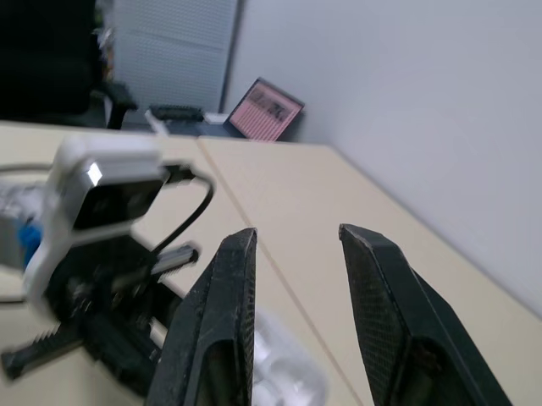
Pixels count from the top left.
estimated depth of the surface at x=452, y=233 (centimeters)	67
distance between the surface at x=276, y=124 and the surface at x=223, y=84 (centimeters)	44
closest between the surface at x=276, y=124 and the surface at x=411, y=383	surface at x=411, y=383
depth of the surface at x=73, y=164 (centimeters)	14
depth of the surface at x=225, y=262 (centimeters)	8
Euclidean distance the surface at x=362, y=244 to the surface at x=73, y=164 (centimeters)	13
